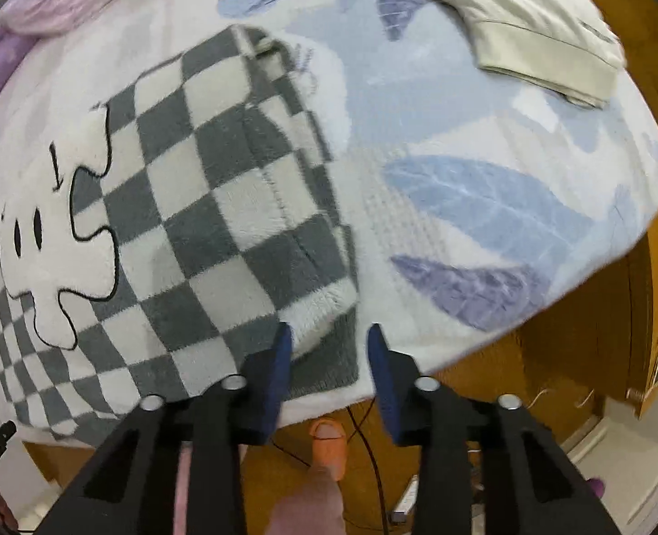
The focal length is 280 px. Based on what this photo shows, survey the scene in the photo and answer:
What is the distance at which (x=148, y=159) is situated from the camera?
204 mm

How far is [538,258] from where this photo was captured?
0.236m

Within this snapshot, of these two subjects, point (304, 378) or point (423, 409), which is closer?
point (423, 409)

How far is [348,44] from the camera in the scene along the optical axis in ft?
0.743

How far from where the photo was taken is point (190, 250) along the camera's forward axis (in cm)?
20.8

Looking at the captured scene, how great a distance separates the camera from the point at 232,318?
0.211 metres

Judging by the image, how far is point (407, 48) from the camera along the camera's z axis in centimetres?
22.8

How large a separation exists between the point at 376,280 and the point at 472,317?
0.334ft

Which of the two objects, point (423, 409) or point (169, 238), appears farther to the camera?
point (169, 238)

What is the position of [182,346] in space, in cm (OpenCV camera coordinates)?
(-12.7, 6.9, 21.2)

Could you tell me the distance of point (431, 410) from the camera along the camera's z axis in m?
0.066

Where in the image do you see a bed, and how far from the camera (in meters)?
[486, 202], 0.234 meters

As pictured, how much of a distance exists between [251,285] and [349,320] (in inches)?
3.16

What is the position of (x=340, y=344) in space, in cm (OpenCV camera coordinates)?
(0.9, 6.1, 21.5)

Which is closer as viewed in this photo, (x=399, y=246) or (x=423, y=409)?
(x=423, y=409)

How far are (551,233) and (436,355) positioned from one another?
0.190m

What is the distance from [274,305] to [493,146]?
0.863 feet

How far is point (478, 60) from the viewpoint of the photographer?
23.0cm

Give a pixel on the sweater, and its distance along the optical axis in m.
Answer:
(200, 220), 0.207 m
